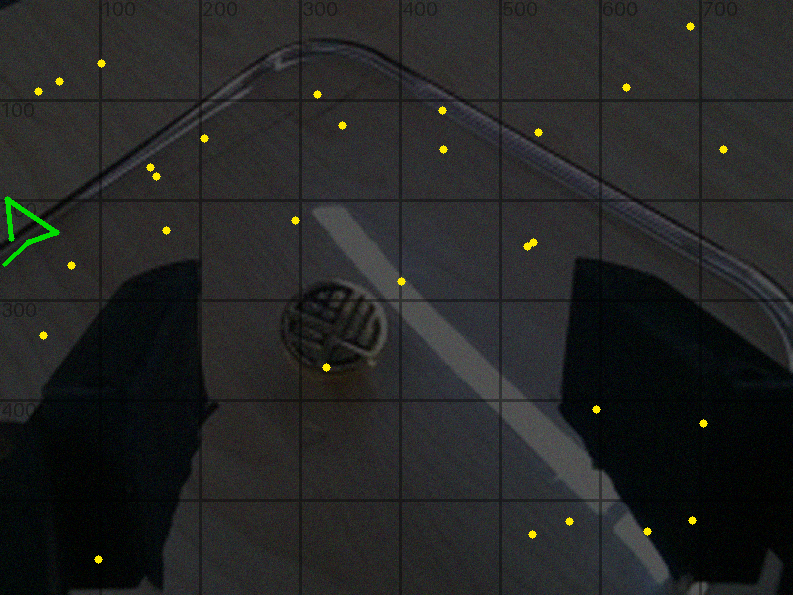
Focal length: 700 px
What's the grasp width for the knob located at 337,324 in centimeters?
~3.2 cm
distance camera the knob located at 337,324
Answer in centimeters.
~21.3 cm
